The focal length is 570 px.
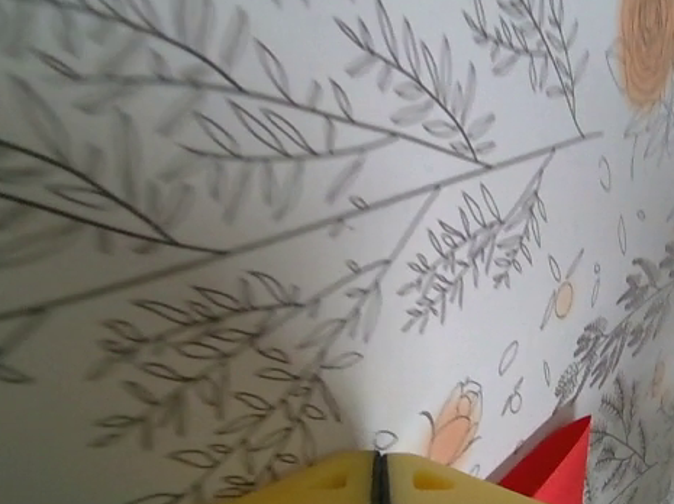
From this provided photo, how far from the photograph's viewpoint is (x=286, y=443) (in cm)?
8.2

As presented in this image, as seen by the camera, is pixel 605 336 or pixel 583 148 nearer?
pixel 583 148

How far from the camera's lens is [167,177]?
0.208ft

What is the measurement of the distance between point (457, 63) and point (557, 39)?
3.4 centimetres

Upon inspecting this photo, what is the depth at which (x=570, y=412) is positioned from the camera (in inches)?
5.98

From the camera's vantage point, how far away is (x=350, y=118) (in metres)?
0.08

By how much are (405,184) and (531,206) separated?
4.1 centimetres

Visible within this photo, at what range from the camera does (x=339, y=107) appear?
7.8cm

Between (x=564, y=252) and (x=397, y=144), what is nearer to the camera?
(x=397, y=144)

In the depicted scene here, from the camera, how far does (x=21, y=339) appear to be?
0.184ft

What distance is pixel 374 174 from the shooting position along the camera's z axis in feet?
0.28

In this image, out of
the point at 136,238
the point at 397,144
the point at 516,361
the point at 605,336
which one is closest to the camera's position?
the point at 136,238

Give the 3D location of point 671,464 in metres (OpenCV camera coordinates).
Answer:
(0.152, 0.096, 0.242)

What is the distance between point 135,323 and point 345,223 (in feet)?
0.11

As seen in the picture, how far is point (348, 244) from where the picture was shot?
0.275 ft

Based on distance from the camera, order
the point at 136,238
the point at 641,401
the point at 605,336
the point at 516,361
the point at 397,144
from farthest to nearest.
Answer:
the point at 641,401, the point at 605,336, the point at 516,361, the point at 397,144, the point at 136,238

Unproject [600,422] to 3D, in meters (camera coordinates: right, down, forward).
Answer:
(0.082, 0.053, 0.170)

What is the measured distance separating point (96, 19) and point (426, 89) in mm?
50

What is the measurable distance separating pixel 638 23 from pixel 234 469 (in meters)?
0.14

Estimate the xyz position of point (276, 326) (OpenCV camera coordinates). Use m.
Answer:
(-0.008, 0.010, 0.077)

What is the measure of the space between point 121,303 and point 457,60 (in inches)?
2.56

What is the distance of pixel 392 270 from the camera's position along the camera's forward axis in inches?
3.59

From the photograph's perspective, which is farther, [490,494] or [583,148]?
[583,148]
